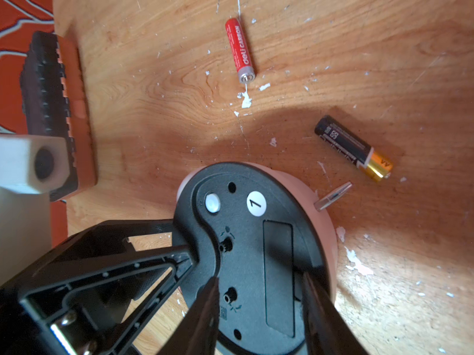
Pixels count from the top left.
In the gripper frame, the vertical correction needed to align with the black-and-gold battery located at <358, 151> is two inches up.
Depth aside, aligning with the red AA battery located at <241, 56> needs a move of one inch to the left and four inches up.
Along where the gripper points, the separation between its tips and the black-and-gold battery located at <358, 151> is two inches.
Looking down the gripper's axis, the fingertips are behind the red AA battery located at <241, 56> by five inches.
The TCP must translate sideways to align with the black-and-gold battery located at <358, 151>, by two inches to the right.
